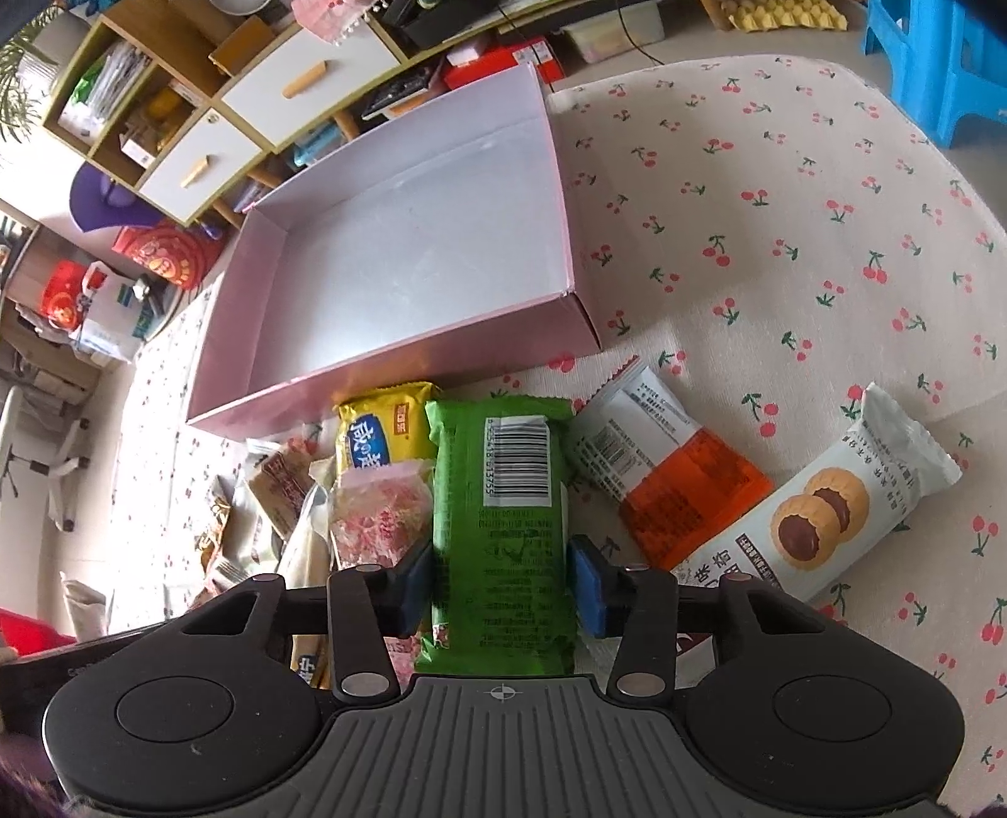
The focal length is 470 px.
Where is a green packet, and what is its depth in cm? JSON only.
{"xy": [505, 617], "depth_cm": 13.3}
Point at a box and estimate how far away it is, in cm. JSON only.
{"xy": [417, 253], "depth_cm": 26.3}
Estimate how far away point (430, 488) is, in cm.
16.9
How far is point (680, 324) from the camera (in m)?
0.180
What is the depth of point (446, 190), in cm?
27.2
